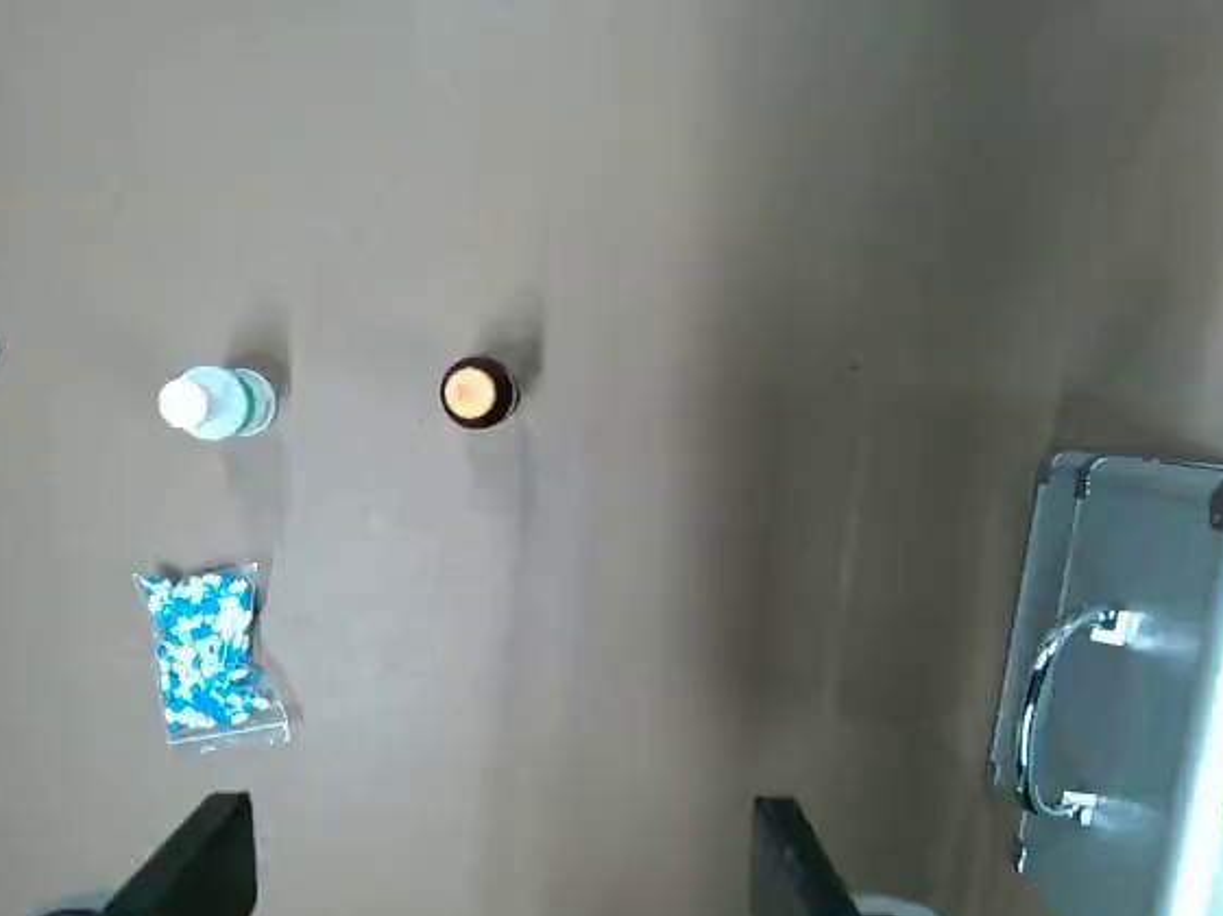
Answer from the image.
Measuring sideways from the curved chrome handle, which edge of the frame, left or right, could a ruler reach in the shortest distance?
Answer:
right
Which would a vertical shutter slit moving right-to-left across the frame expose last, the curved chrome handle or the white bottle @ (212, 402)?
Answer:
the white bottle
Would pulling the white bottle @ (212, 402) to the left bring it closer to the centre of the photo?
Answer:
no
